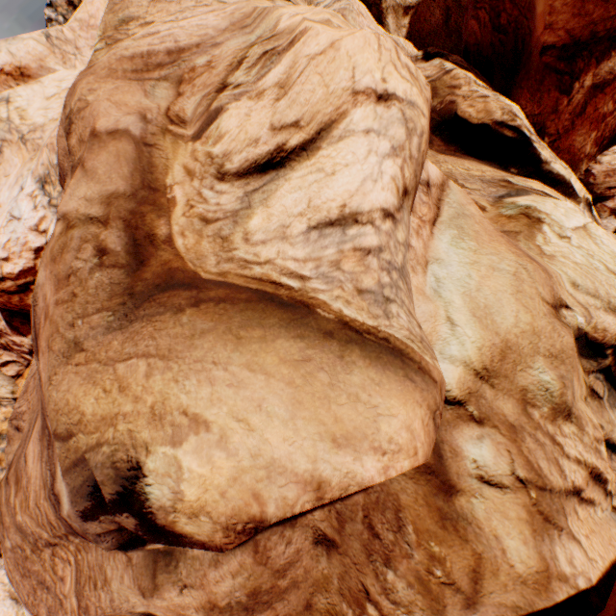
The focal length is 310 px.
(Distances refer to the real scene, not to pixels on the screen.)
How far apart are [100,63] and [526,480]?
12.5 m

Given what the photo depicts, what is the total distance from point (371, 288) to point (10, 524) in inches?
378

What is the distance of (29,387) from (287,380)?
11219 millimetres

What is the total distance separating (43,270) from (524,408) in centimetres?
964

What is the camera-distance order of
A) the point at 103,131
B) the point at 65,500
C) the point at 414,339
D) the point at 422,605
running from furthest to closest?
1. the point at 103,131
2. the point at 65,500
3. the point at 422,605
4. the point at 414,339

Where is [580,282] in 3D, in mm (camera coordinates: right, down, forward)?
(5319, -497, 6004)

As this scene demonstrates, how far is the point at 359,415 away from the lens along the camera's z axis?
11.1 feet

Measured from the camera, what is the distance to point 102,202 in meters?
5.58

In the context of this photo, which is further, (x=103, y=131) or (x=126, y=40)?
(x=126, y=40)

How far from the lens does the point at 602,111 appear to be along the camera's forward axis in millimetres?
10484

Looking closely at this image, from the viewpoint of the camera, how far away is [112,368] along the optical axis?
4.37 metres

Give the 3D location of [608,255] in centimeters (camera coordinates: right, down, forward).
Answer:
(626, -109, 641)

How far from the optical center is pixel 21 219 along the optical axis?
21.1m

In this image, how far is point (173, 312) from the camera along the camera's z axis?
175 inches

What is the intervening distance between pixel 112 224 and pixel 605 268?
31.2 ft

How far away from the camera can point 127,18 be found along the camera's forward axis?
9719mm

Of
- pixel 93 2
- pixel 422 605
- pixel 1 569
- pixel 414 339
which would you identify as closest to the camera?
pixel 414 339

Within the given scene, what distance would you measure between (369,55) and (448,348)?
449 centimetres

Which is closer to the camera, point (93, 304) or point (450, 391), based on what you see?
point (450, 391)

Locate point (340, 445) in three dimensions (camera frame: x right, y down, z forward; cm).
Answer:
(35, 149, 334)

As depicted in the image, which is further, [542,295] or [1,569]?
[1,569]

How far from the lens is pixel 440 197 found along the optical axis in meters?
6.05

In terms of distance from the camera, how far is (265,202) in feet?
16.7
